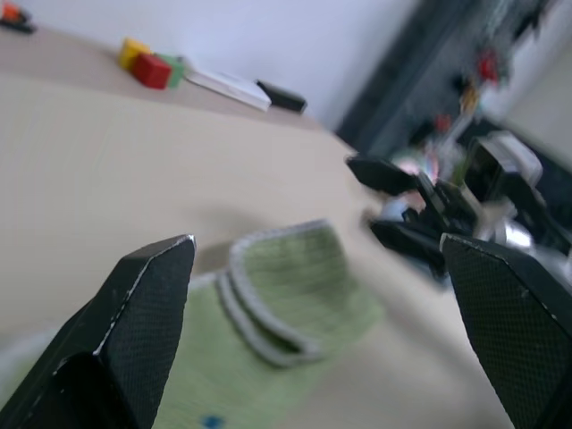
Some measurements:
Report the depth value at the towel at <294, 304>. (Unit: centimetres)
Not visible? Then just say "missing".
28.8 centimetres

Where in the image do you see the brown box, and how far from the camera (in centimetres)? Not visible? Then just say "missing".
missing

